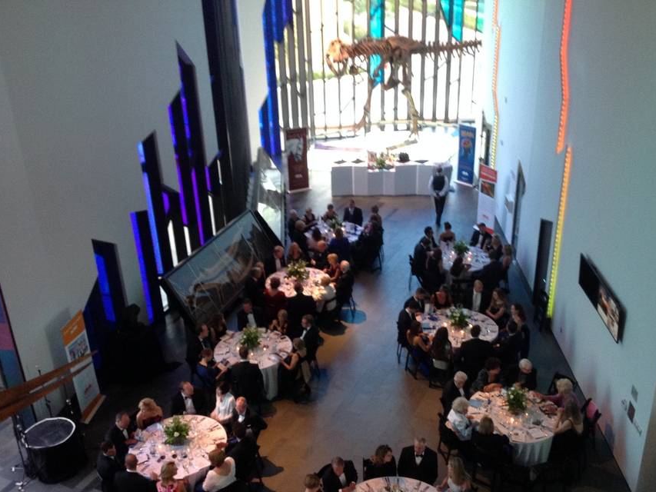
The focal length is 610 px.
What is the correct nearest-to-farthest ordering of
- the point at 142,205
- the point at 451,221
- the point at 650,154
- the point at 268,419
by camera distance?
the point at 650,154, the point at 268,419, the point at 142,205, the point at 451,221

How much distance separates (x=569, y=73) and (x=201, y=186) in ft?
22.5

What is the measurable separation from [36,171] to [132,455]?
3549 mm

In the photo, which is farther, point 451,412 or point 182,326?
point 182,326

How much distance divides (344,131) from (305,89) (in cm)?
249

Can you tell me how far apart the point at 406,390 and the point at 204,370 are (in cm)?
281

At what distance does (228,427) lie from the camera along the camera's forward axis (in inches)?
287

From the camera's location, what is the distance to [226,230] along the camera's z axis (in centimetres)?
1128

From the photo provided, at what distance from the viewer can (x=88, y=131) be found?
837 cm

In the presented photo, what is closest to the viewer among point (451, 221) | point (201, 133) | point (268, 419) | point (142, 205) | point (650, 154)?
point (650, 154)

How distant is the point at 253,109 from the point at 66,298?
10.5 meters

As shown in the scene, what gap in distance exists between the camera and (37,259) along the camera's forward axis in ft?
24.8

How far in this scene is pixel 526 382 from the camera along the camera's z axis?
296 inches

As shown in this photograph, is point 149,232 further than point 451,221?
No

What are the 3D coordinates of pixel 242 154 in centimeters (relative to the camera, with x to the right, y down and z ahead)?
(-183, -197, 1321)

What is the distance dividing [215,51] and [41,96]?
517cm

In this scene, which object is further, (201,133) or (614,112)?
(201,133)

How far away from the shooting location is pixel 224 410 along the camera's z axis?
24.0ft

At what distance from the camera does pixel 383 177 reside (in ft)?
53.9

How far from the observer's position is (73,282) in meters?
8.30

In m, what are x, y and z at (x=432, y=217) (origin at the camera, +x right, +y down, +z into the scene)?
(2.56, -0.71, 14.94)

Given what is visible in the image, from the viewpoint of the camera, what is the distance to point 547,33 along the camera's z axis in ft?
32.8

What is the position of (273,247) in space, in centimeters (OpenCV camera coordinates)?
(-108, 4, 1220)
